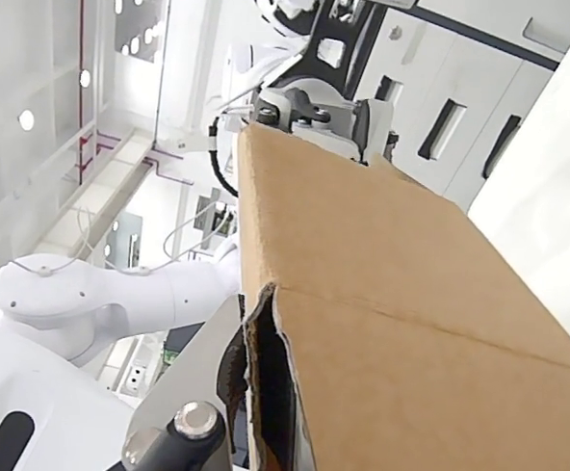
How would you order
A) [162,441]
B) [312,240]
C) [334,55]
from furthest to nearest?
[334,55], [312,240], [162,441]

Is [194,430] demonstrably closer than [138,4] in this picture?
Yes

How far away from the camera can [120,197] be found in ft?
19.90

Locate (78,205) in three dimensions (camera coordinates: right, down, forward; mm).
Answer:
(-2624, -367, 5951)

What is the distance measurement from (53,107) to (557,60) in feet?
19.56

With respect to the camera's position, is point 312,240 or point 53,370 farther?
point 53,370

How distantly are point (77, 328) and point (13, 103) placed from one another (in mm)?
5368

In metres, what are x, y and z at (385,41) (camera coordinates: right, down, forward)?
(0.175, -0.342, 0.862)

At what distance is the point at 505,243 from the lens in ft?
1.97

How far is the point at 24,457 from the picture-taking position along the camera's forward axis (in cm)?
31.7

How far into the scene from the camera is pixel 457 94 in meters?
0.89

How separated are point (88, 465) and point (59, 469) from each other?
0.02 m

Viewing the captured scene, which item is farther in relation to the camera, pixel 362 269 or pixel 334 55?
pixel 334 55

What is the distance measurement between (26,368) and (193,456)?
1.182 ft

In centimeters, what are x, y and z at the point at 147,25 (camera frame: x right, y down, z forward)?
(-181.2, -271.9, 641.9)

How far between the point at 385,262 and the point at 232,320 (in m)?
0.04

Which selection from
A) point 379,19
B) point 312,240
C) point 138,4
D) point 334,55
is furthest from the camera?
point 138,4

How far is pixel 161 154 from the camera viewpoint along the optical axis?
6507 millimetres

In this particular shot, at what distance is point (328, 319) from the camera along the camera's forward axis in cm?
8.3

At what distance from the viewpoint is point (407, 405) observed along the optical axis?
73 mm

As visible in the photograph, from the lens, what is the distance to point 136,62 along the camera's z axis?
6.54 meters

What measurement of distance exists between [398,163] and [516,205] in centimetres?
41.4

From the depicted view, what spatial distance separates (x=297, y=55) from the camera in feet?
1.17
